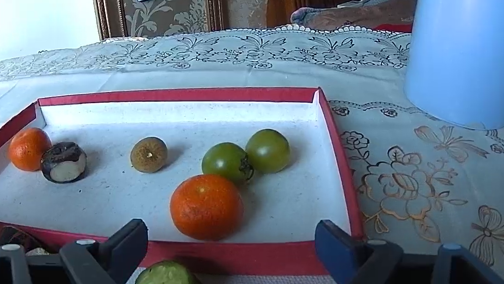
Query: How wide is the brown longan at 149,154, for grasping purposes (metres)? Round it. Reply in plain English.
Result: About 0.03 metres, judging by the image.
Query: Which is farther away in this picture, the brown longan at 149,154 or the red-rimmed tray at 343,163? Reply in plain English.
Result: Looks like the brown longan.
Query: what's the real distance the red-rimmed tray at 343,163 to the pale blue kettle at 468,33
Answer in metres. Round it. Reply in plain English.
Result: roughly 0.22 metres
